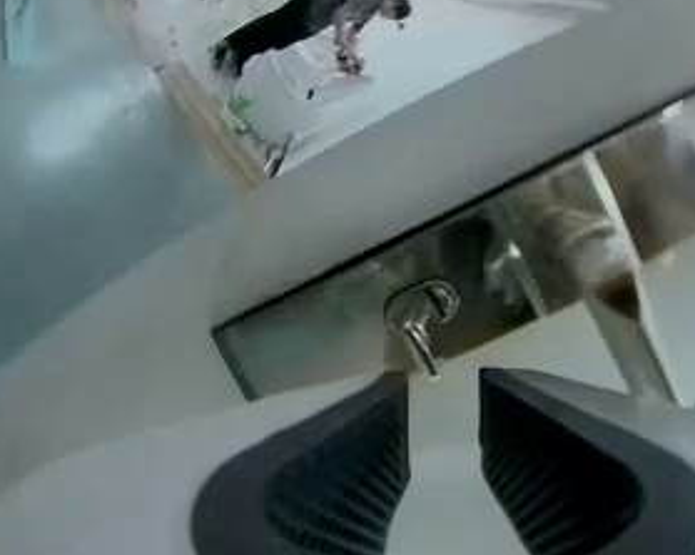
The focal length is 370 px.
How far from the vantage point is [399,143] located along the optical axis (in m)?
0.175

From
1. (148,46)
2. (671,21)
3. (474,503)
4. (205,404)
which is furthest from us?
(148,46)

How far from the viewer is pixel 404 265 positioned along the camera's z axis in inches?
7.26

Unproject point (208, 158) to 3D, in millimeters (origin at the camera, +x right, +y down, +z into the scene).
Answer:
(-757, -606, 1928)

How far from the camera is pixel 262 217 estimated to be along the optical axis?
0.210m

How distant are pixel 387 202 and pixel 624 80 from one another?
13.5cm

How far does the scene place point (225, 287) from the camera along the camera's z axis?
228 mm

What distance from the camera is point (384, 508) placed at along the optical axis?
102 millimetres

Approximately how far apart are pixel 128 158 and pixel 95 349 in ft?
4.395

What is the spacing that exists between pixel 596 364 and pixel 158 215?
1539mm

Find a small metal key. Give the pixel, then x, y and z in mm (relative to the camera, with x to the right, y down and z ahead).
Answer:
[419, 322], at (36, 23, 189)

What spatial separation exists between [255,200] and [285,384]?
0.107 m

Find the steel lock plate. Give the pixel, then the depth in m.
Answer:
(486, 247), 0.170 m

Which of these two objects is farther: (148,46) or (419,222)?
(148,46)

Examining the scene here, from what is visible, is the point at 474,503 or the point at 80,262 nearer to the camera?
the point at 474,503

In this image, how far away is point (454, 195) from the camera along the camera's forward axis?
0.566 feet

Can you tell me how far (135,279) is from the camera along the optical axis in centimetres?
25.5

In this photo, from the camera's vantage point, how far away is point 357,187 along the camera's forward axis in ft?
0.614

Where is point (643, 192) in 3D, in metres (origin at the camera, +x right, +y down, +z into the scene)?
(0.139, -0.035, 0.140)
